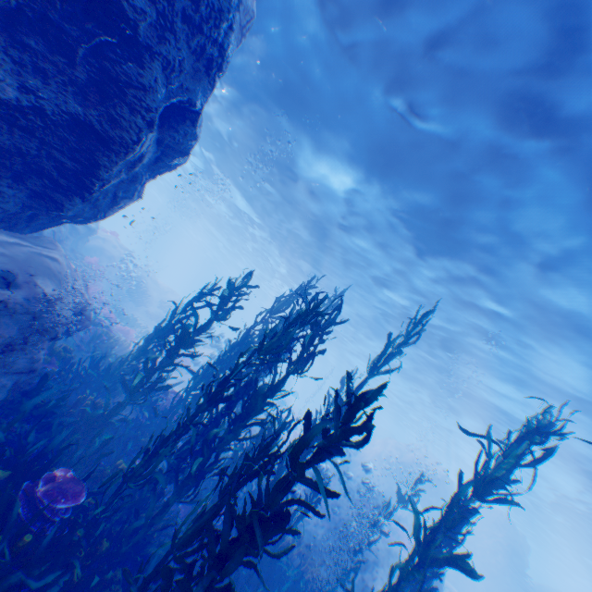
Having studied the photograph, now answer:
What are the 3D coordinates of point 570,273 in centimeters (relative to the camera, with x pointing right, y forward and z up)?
(811, 875, 67)

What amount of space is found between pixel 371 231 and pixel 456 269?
431 centimetres

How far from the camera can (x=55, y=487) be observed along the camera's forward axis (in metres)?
4.58

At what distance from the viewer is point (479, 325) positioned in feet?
45.6

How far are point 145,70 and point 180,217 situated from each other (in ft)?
196

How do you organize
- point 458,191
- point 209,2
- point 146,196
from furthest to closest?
point 146,196 > point 458,191 > point 209,2

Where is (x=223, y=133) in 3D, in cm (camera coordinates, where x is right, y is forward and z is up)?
(-448, 1828, 1003)

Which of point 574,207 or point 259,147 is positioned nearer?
point 574,207

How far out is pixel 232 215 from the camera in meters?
30.9

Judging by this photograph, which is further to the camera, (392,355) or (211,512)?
(392,355)

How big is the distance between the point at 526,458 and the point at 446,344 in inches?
513

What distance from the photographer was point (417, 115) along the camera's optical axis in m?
8.52

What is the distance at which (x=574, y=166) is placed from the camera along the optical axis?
6746mm

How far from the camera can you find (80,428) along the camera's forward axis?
21.4ft

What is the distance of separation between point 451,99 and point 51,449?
1164 centimetres

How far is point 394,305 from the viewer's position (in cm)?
1895

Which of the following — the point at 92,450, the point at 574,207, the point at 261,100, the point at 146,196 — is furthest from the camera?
the point at 146,196

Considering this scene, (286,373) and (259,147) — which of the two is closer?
(286,373)

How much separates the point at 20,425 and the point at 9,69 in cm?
618

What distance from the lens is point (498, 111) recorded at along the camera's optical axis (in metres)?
7.03

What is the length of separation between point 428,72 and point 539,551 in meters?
72.4

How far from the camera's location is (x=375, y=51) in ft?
26.4

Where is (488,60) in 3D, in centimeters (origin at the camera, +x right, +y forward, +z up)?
(420, 645, 513)
